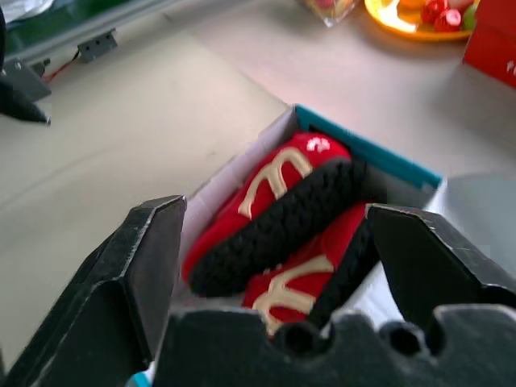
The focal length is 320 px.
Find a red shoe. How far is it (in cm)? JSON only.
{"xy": [303, 185], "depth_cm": 22.8}
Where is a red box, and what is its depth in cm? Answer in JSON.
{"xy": [492, 46], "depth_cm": 31.4}
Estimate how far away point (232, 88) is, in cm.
39.7
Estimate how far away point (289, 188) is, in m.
0.236
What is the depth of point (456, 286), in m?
0.063
